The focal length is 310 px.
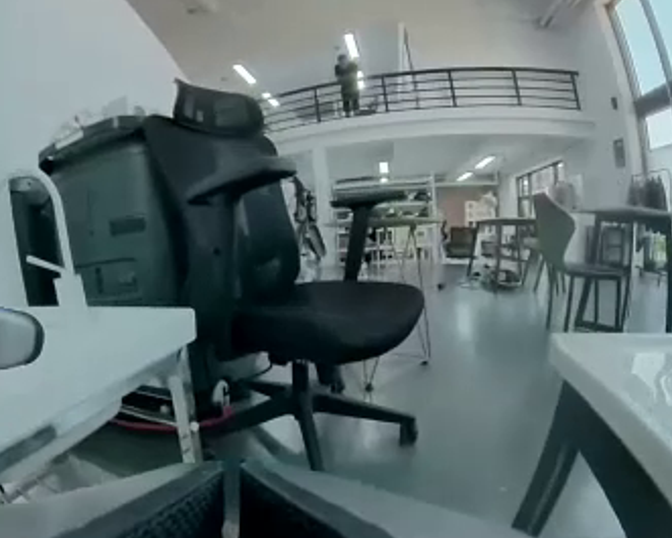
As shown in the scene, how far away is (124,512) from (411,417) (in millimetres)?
915

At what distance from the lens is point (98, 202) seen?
2.429ft

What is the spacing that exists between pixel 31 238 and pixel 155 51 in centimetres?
261.0

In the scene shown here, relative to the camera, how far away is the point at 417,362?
1467 millimetres

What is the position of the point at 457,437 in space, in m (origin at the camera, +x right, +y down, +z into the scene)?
(0.398, 0.491, 0.879)

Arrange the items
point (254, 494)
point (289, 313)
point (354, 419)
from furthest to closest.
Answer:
point (354, 419) > point (289, 313) > point (254, 494)

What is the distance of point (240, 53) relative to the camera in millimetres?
5250

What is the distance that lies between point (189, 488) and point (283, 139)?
6.040m

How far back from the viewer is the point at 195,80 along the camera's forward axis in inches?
208.50

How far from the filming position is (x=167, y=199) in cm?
80.2

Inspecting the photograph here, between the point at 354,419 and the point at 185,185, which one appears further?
the point at 354,419

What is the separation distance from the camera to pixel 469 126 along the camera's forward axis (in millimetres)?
5252

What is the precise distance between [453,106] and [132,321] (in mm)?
6088

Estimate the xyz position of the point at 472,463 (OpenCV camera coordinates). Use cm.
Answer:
(40.3, 50.5, 75.8)

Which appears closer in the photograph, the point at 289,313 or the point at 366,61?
the point at 289,313

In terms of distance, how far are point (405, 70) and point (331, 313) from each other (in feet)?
20.876

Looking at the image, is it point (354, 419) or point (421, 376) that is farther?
point (421, 376)

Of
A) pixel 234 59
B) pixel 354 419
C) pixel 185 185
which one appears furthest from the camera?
pixel 234 59

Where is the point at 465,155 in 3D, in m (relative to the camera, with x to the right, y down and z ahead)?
(2.518, -2.143, 5.942)

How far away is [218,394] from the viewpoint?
90.0 cm

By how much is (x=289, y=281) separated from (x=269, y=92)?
6.016 metres

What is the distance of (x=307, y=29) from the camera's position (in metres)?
5.029

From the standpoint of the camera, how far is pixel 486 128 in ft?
17.108
